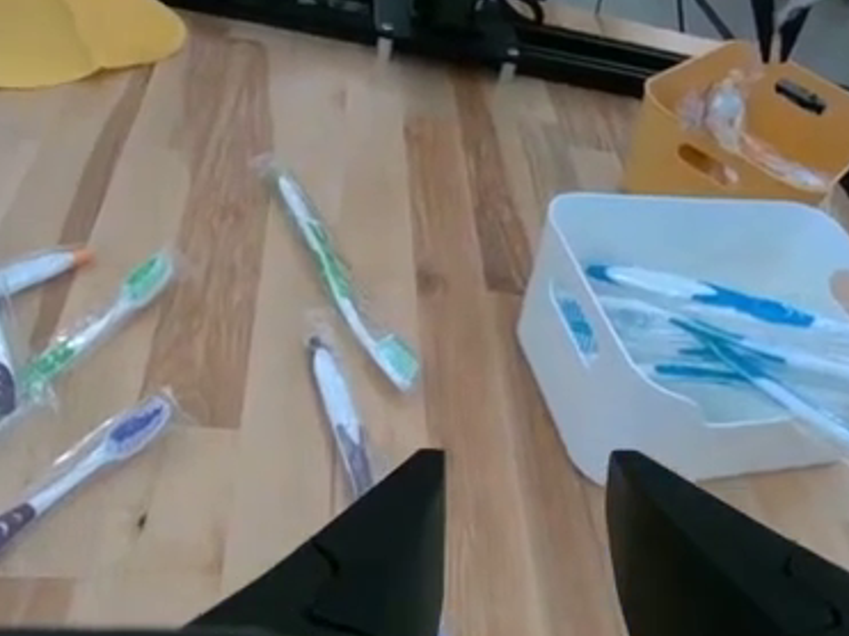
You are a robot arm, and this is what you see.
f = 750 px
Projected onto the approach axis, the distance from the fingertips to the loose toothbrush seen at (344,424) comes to 21.5 centimetres.
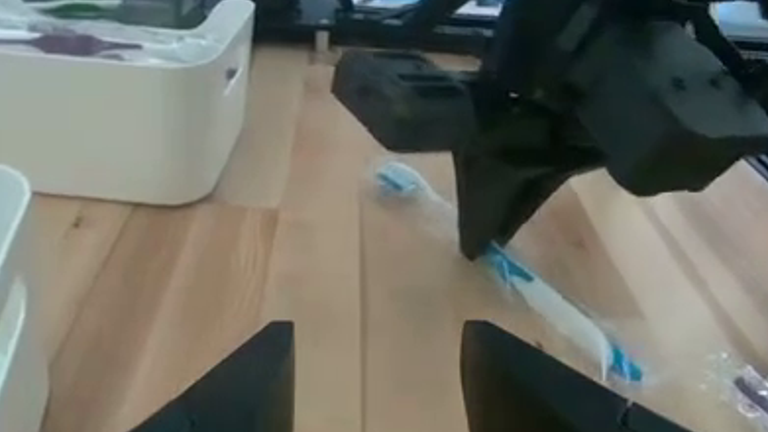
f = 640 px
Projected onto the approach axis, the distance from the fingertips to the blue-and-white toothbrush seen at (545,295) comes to 18.0 centimetres.
